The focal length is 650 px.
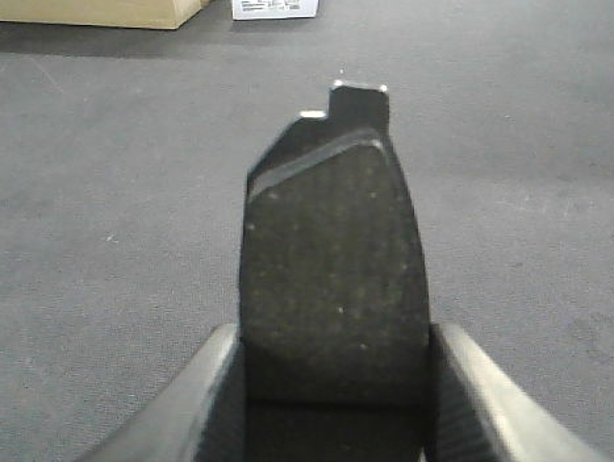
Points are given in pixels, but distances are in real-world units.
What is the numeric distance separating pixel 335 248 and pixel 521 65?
0.833 m

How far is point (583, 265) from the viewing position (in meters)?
0.540

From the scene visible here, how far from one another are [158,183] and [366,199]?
60.1 cm

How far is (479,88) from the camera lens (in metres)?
0.821

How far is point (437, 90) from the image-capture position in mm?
826

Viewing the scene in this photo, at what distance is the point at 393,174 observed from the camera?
0.391 ft

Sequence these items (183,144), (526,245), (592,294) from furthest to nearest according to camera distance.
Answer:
(183,144), (526,245), (592,294)

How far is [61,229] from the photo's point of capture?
64.1cm

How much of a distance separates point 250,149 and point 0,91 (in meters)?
0.414

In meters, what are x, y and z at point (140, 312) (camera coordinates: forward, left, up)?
(0.538, 0.135, -0.066)

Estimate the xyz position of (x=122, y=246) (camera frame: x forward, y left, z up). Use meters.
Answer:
(0.610, 0.169, -0.014)

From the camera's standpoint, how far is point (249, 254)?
12.5cm

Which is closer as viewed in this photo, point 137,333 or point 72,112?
point 137,333

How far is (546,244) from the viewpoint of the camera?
0.566m

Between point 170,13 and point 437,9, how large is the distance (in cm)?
43.7

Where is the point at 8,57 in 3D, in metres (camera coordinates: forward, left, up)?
(1.021, 0.458, 0.268)

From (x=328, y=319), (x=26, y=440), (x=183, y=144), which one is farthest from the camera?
(x=183, y=144)

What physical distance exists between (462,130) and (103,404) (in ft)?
1.577

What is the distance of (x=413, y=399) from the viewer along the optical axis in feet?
0.410

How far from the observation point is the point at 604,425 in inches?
16.45

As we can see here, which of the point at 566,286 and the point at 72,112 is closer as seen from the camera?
the point at 566,286
